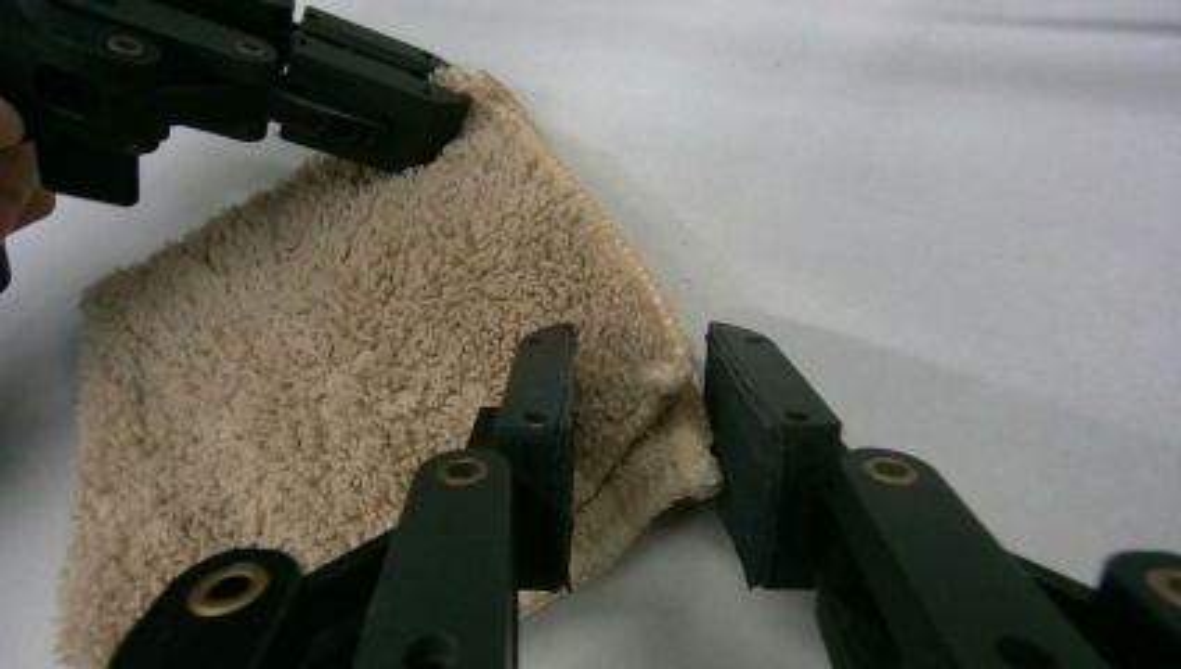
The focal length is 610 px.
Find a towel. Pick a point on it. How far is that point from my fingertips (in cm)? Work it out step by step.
Where the fingertips would meet: pixel (637, 380), depth: about 11.2 cm
Towel: pixel (335, 347), depth: about 12.4 cm
Forward = object depth - fingertip depth = 12.4 - 11.2 = 1.2 cm
Right of the fingertips: about -6.1 cm
Down from the fingertips: about -0.6 cm
Distance = sqrt(forward^2 + right^2 + down^2) = sqrt(1.2^2 + (-6.1)^2 + (-0.6)^2) = 6.2 cm
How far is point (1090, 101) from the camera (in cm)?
11.5
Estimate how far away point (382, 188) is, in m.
0.149
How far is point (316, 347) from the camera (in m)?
0.126
